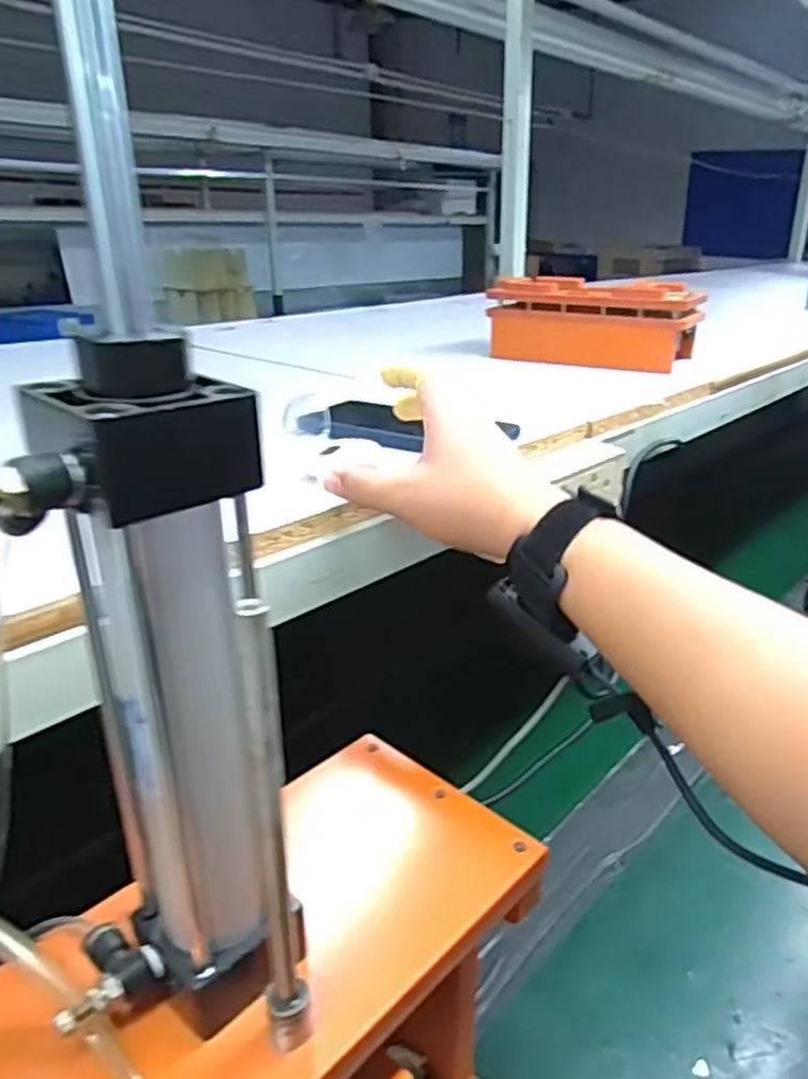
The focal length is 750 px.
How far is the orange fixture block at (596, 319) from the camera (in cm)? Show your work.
Endpoints: (485, 313), (703, 319)
Physical span ≈ 26.9 cm
Span in the image = √((703 - 485)² + (319 - 313)²) = 218 px
Depth = focal length × physical span / span in the image = 750 × 26.9 / 218 = 92.5 cm
